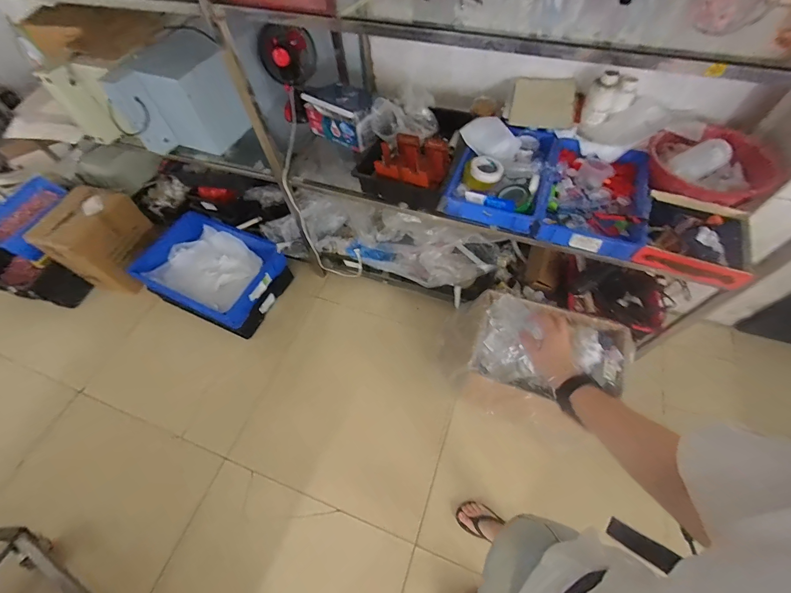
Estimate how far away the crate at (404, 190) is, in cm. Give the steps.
Edge pixels: (437, 107), (396, 206)
True span ≈ 36.6 cm
Span in pixels = sqrt((437 - 396)^2 + (206 - 107)^2) = 107 px
Focal length ≈ 340 px
Depth = focal length * true span / span in pixels = 340 * 36.6 / 107 = 116.3 cm
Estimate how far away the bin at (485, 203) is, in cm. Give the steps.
Edge pixels: (503, 122), (479, 225)
True span ≈ 34.2 cm
Span in pixels = sqrt((503 - 479)^2 + (225 - 122)^2) = 106 px
Depth = focal length * true span / span in pixels = 340 * 34.2 / 106 = 109.7 cm
